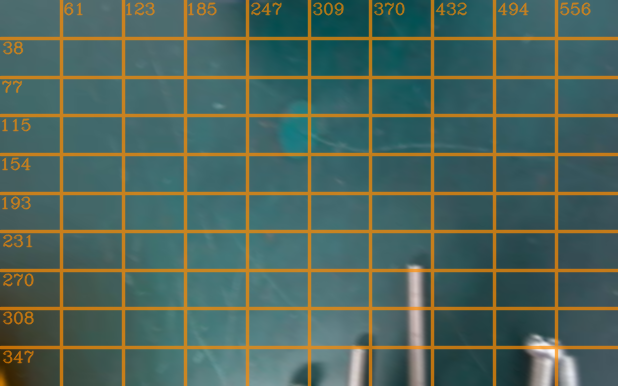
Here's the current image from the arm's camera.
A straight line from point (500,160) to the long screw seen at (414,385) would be 6 cm long.
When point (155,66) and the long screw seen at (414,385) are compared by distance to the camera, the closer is the long screw seen at (414,385).
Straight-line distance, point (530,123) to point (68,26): 15 cm.
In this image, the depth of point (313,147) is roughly 12 cm.
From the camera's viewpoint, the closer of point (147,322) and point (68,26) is point (147,322).
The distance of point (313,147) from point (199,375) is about 7 cm.
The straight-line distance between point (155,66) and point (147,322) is 7 cm.
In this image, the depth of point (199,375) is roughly 13 cm.
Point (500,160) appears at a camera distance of 10 cm.
